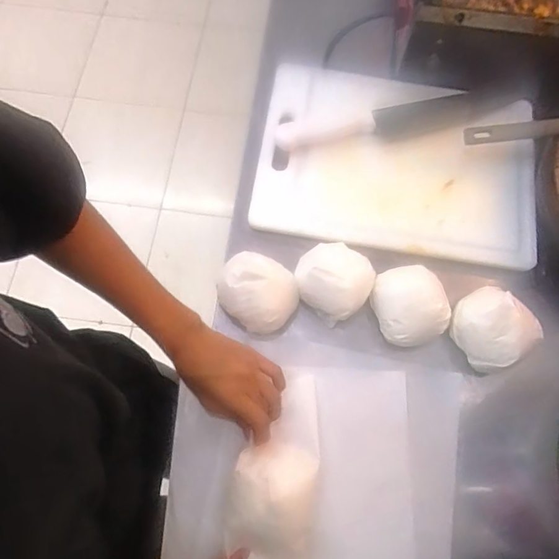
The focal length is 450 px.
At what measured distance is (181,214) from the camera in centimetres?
142.8

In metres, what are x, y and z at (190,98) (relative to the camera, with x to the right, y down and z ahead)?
(-0.312, -0.634, 1.581)

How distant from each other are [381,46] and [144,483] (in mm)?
583

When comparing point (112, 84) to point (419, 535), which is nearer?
point (419, 535)

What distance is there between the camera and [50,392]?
0.770 ft

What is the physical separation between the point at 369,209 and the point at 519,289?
7.90 inches

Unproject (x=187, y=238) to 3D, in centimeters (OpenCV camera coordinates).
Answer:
(-29.2, -12.9, 143.0)

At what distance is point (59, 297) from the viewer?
16.19 inches

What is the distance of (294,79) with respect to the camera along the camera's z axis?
1.911ft

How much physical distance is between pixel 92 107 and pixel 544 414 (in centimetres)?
162.0

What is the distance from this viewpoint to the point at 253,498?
0.416 metres

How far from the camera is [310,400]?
481 mm

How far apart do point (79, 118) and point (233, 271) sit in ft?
4.578

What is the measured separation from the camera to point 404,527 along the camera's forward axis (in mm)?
441

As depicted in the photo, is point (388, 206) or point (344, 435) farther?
point (388, 206)

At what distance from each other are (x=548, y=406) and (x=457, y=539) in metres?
0.180

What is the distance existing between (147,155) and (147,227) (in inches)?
14.04

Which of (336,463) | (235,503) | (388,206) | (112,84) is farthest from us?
(112,84)

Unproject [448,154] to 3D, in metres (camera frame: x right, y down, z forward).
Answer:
(0.210, -0.156, 0.560)

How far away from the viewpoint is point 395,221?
54.0 cm

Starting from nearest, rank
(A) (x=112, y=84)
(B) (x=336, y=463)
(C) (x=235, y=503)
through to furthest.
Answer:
(C) (x=235, y=503), (B) (x=336, y=463), (A) (x=112, y=84)

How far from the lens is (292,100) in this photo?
567 mm
